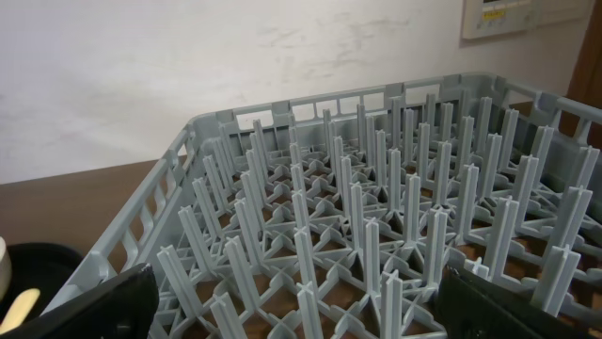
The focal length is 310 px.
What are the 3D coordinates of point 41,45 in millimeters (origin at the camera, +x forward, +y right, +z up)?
(517, -438, 209)

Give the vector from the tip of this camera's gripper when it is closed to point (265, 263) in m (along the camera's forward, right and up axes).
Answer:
(0.211, -0.032, -0.060)

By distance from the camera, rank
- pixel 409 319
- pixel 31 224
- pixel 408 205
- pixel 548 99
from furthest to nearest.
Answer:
pixel 31 224 → pixel 548 99 → pixel 408 205 → pixel 409 319

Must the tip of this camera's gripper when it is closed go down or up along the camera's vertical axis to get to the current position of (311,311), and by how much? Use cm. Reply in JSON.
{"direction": "down", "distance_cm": 6.5}

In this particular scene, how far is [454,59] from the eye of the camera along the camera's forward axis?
570 mm

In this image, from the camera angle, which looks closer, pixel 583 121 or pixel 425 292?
pixel 425 292

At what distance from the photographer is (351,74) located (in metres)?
0.571

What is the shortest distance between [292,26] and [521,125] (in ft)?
1.270

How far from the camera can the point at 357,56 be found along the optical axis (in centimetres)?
55.6

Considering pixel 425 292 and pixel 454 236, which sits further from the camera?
pixel 454 236

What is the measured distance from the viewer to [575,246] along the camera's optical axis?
282 millimetres

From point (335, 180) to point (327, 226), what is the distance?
118 millimetres

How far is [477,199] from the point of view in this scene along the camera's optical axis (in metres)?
0.360

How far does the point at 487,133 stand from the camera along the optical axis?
1.443ft

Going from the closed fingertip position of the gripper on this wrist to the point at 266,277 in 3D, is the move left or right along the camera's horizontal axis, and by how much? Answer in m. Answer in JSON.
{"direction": "left", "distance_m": 0.031}

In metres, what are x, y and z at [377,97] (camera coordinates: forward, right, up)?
(0.546, 0.142, 0.127)

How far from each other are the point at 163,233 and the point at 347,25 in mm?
443

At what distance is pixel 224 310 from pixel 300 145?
1.127ft

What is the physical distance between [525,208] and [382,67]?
0.353 meters

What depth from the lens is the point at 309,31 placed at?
53.1 centimetres

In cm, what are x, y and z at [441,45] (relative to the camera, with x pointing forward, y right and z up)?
(55.6, 26.3, 22.5)

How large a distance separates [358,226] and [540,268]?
16.4 centimetres

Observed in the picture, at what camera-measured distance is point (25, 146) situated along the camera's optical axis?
598 millimetres

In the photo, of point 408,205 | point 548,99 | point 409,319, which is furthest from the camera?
point 548,99

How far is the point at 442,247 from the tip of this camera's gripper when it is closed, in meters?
0.207

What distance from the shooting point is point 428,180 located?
16.08 inches

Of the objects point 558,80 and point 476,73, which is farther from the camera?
point 558,80
